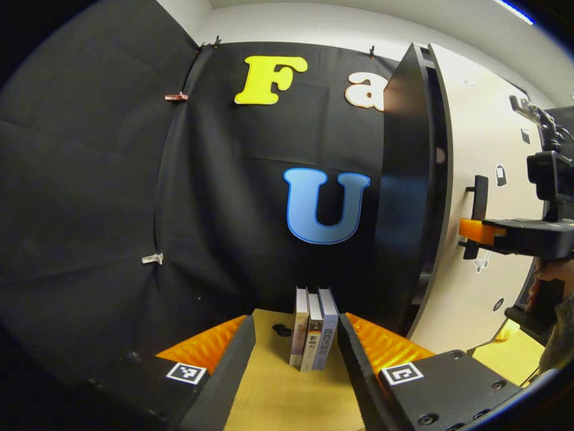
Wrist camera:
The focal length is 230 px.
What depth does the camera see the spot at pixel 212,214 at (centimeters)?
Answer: ~80.9 cm
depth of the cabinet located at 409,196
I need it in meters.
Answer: ~0.413 m
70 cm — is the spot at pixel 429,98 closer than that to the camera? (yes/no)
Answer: Yes
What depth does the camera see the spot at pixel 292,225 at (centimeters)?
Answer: ~80.3 cm
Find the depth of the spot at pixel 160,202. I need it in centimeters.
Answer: ~76.6 cm
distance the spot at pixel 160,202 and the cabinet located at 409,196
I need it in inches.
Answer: ~32.6 in
